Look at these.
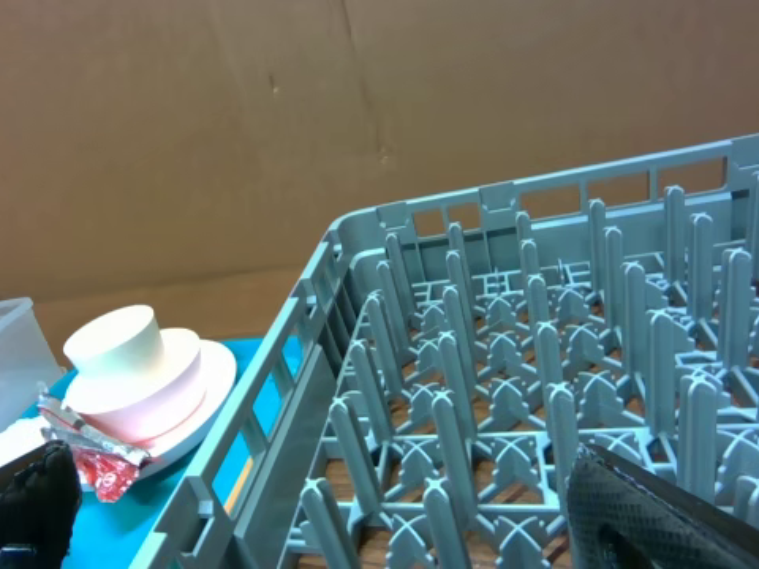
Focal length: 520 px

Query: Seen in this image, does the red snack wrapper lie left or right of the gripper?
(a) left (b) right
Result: a
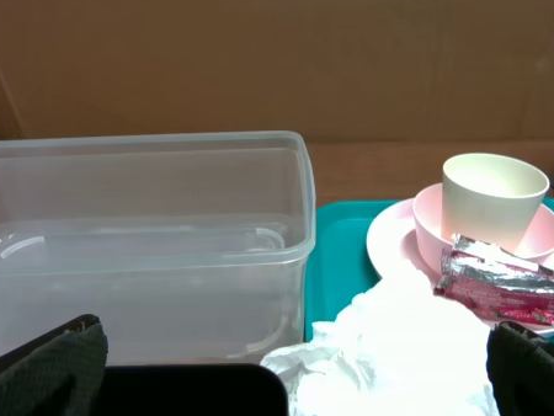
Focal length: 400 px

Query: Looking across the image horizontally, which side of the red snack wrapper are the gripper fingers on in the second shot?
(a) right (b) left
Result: b
